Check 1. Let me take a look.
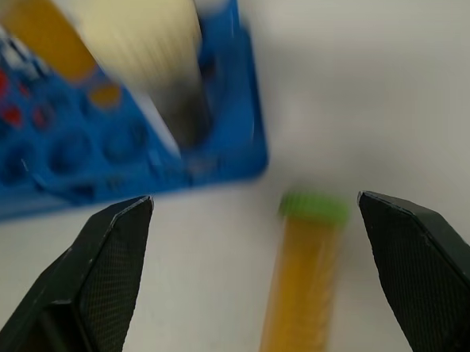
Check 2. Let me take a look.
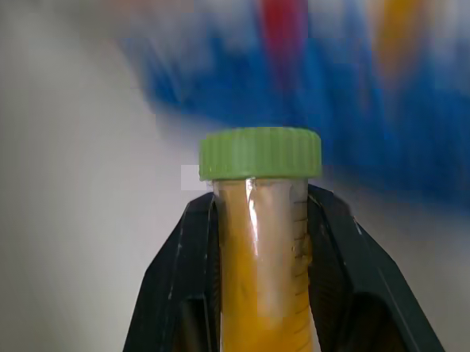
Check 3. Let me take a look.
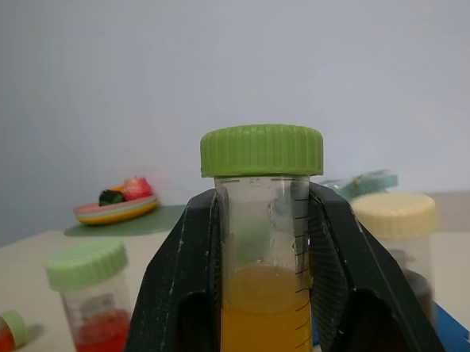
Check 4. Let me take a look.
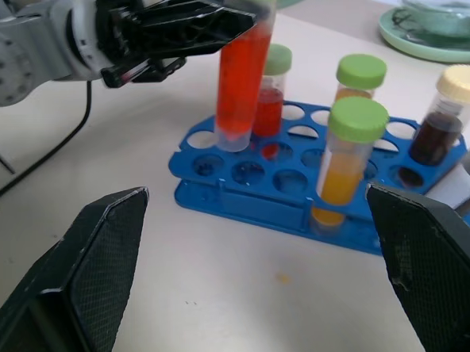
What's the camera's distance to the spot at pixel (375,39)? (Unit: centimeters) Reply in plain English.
It's about 52.7 cm away.
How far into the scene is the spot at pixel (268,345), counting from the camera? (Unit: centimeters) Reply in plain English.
Roughly 20.0 cm.
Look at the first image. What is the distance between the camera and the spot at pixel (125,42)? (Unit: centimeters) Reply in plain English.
The camera is 9.1 cm from the spot at pixel (125,42).
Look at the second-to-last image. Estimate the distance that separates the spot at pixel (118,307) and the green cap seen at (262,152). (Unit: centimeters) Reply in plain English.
About 12.2 cm apart.
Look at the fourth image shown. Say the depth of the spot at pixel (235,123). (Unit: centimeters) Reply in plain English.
Maybe 24.7 cm.
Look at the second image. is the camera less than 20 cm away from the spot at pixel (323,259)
yep
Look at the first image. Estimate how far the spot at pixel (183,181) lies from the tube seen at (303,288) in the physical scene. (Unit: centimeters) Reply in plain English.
Roughly 9.2 cm.
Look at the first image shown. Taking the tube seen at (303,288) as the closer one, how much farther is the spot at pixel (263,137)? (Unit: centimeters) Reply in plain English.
Just about 3.1 cm.
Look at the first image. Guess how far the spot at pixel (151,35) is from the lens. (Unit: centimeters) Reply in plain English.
I'd estimate 9.1 cm.
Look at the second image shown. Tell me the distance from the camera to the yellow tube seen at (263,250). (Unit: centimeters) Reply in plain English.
Depth: 7.8 cm.
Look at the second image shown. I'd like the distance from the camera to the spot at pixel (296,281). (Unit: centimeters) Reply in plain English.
Approximately 8.0 cm.
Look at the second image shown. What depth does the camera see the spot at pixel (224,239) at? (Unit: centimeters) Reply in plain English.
Around 8.3 cm.
